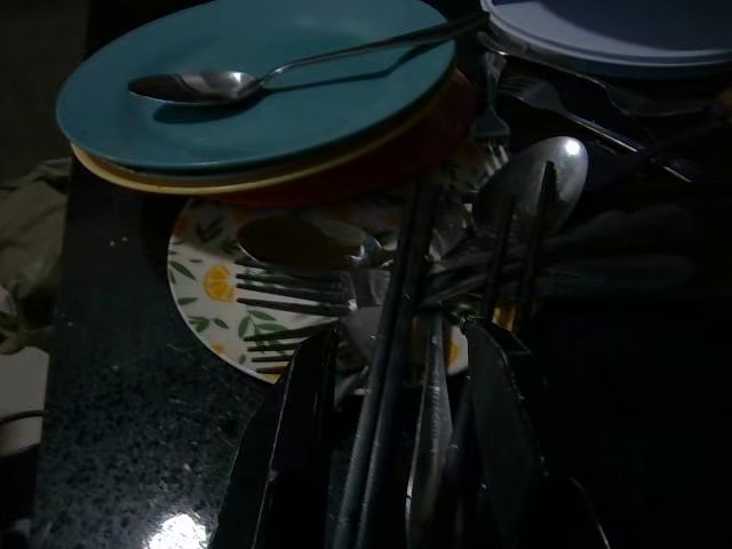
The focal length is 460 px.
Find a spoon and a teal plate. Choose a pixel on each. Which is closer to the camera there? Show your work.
Spoon: pixel (278, 240), depth ≈ 21.7 cm
Teal plate: pixel (324, 103), depth ≈ 23.9 cm
Comparison: 21.7 < 23.9
Closer: spoon
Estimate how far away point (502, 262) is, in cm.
19.0
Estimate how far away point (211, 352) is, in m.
0.189
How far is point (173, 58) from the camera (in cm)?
29.2
